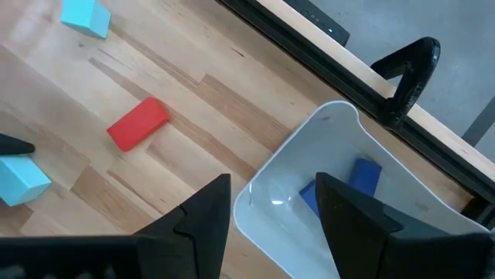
(1) For the next grasp on the teal block near (25, 181), shift left or shift right?
Solution: Left
(2) Fingertips to the red block near (147, 117): how far?
Solution: 211 mm
(3) Estimate how far from the lens the teal block near (25, 181) is.
Solution: 262 mm
